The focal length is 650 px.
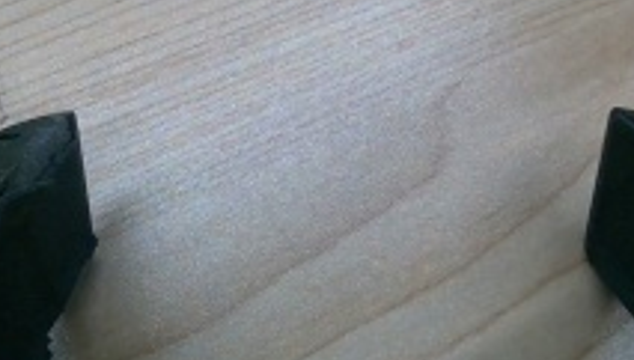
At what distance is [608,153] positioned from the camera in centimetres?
8.5

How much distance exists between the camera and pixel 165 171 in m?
0.108

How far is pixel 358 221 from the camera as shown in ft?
0.346

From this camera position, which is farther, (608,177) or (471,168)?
(471,168)

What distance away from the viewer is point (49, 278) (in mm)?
79

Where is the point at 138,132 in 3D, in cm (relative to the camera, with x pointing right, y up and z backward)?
(-3.1, 0.8, -11.1)

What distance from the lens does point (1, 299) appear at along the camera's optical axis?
0.069 meters

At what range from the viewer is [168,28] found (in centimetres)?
11.9

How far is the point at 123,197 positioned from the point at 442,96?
0.058 metres

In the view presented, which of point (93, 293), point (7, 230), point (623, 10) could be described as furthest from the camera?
point (623, 10)

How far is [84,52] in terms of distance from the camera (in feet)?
0.382

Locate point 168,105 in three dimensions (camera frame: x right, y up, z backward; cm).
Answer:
(-2.6, 1.3, -11.3)

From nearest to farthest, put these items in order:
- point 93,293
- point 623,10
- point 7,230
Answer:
point 7,230 → point 93,293 → point 623,10

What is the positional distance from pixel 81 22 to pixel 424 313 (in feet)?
0.265

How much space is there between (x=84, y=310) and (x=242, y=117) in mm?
41

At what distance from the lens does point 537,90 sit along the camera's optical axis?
4.57 inches

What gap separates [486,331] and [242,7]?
7.2cm

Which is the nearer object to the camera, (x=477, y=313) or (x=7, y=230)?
(x=7, y=230)

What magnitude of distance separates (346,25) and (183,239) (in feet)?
0.164

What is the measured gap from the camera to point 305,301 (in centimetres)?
10.0

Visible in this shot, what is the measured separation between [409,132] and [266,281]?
1.40 inches

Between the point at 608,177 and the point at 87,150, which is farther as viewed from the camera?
the point at 87,150

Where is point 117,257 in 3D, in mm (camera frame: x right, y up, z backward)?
(-32, -12, -102)
